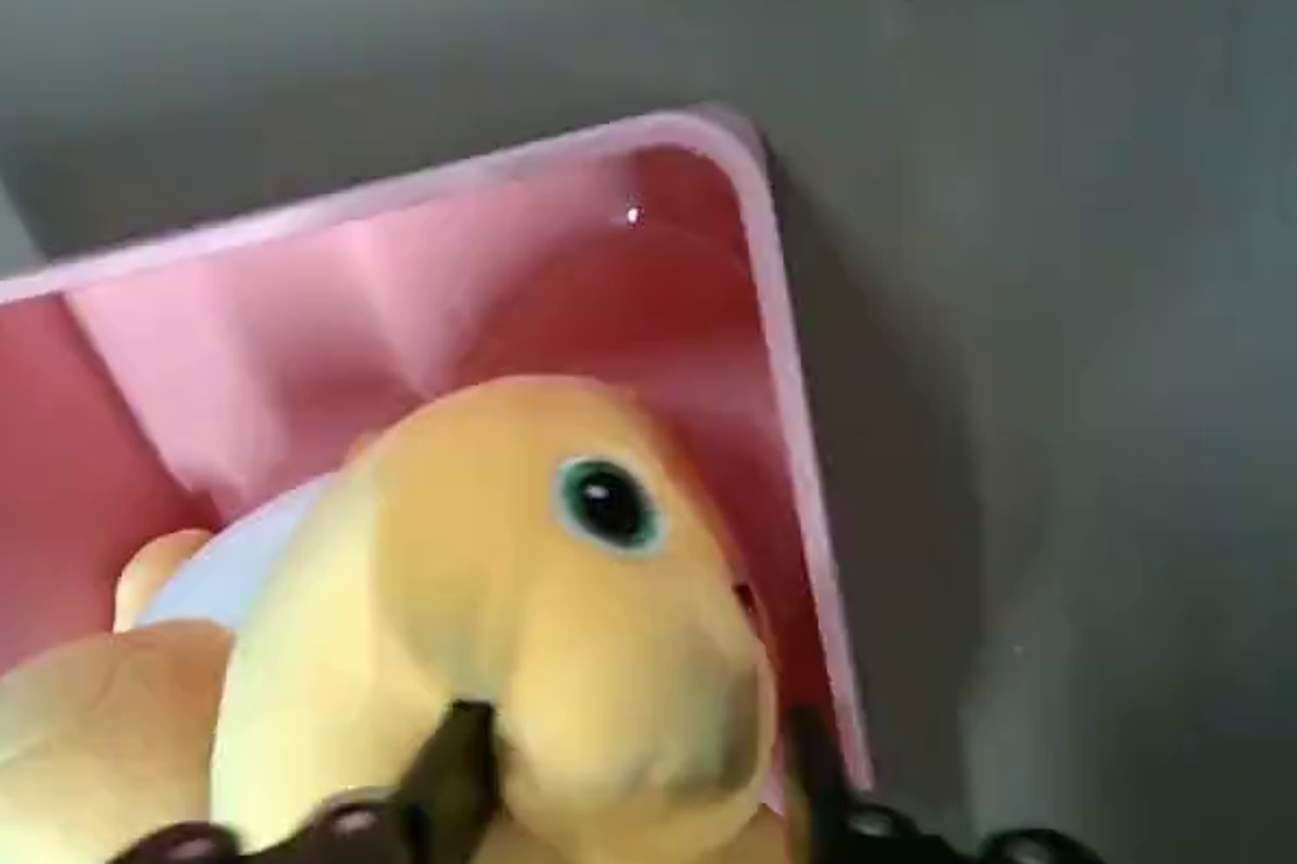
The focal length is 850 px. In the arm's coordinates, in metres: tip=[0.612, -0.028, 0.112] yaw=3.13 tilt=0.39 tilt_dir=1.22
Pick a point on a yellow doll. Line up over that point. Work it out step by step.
Yellow doll: pixel (527, 584)
Going straight down, the gripper lands at: (638, 740)
Gap right in the picture ≈ -0.014 m
Gap up in the picture ≈ 0.040 m
Picture right, in the arm's axes = (cos(yaw), sin(yaw)) = (cos(3.13), sin(3.13)) = (-1.000, 0.012)
Picture up, in the arm's axes = (-sin(yaw), cos(yaw)) = (-0.012, -1.000)
Move = gap right * picture right + gap up * picture up = -0.014 * (-1.000, 0.012) + 0.040 * (-0.012, -1.000) = (0.014, -0.040) m
Goal = tip + move = (0.612, -0.028) + (0.014, -0.040) = (0.626, -0.068) m
Length of the move = sqrt(0.014^2 + (-0.040)^2) = 0.042 m
Already lined up (within 0.02 m)? 0.042 >= 0.02, so no
